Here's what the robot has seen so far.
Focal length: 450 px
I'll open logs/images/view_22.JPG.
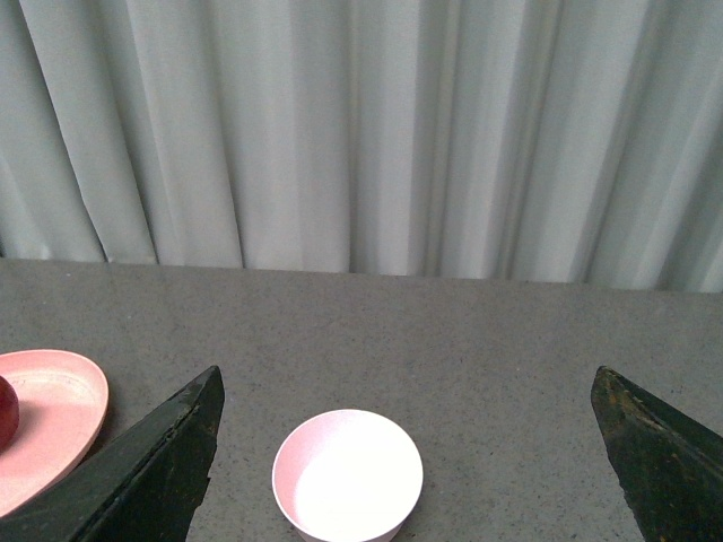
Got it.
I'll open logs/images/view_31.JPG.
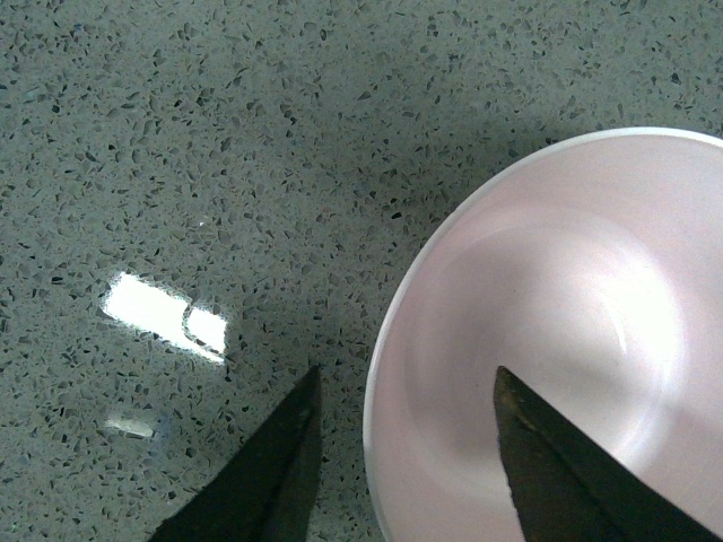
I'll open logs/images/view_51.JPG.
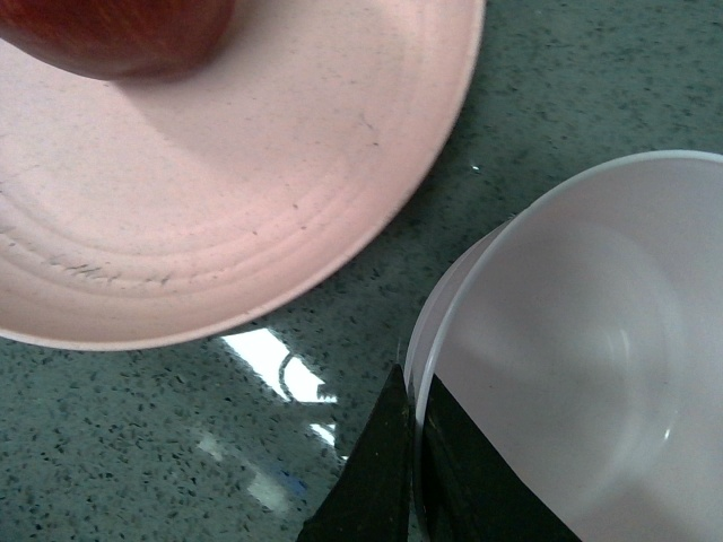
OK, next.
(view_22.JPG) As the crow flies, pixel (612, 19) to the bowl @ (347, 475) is 602 mm.
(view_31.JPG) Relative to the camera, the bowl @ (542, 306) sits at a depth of 131 mm.
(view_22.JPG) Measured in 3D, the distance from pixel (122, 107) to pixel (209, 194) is 164 mm.
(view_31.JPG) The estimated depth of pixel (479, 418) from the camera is 132 mm.
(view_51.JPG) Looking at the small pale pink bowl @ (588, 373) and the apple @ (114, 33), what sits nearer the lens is the apple.
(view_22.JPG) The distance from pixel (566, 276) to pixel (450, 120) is 314 mm.
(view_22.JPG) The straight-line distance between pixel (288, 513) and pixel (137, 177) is 547 mm.
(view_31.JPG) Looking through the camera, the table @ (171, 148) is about 122 mm away.
